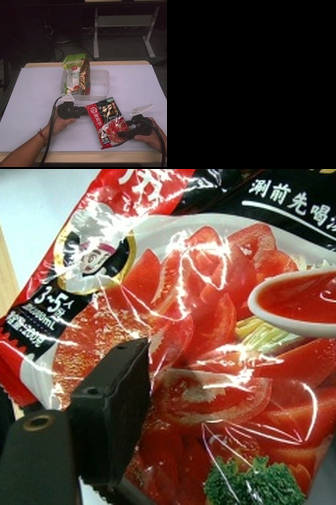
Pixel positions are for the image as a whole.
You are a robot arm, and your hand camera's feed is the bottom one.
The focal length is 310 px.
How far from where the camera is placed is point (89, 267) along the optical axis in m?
0.125

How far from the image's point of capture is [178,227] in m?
0.105

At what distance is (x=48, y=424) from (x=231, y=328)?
53 millimetres

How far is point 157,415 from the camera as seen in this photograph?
94 mm

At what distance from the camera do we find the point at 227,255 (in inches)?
3.73

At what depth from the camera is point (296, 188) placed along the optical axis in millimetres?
87

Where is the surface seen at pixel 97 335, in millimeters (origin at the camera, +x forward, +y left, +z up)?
(120, 26, 1)

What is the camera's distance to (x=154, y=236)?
4.35 inches

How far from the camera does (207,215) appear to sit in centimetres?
10.0

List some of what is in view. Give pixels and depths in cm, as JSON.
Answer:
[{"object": "packet", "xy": [231, 329], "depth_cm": 9.0}]

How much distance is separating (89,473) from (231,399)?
0.041 meters

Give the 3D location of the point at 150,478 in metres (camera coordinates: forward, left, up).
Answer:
(0.089, 0.005, -0.041)

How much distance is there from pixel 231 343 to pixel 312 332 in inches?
0.91

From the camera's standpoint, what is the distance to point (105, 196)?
0.425ft

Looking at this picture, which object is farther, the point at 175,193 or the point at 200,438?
the point at 175,193

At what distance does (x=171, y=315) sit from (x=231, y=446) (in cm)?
4.6

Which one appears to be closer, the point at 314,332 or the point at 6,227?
the point at 314,332
